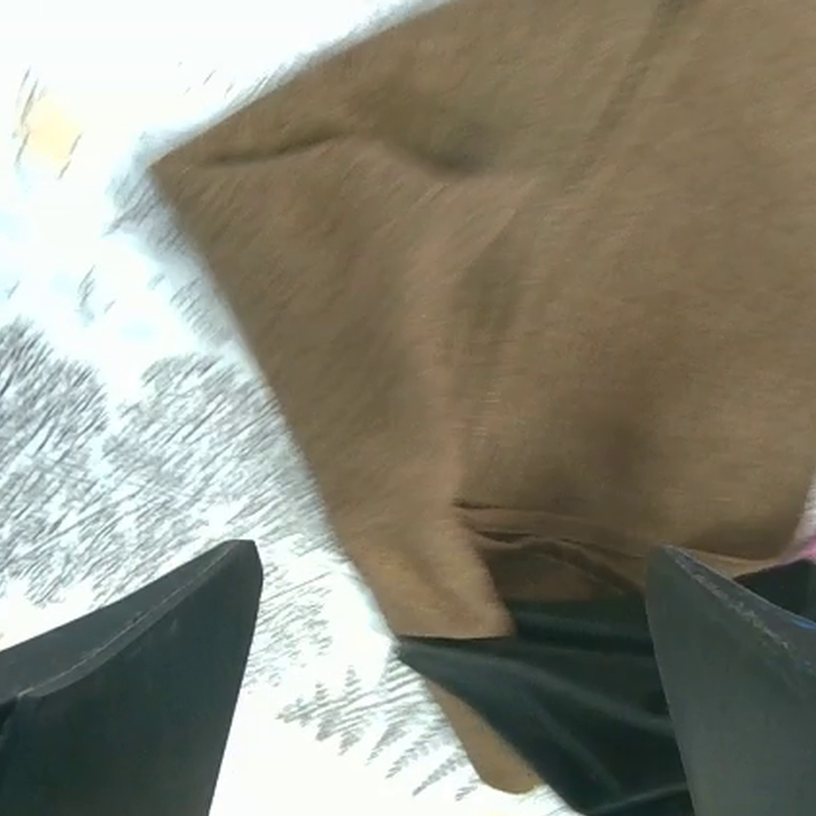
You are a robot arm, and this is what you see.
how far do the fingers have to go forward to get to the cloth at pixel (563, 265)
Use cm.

9.8 centimetres.

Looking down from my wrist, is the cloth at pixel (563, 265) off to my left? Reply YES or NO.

NO.

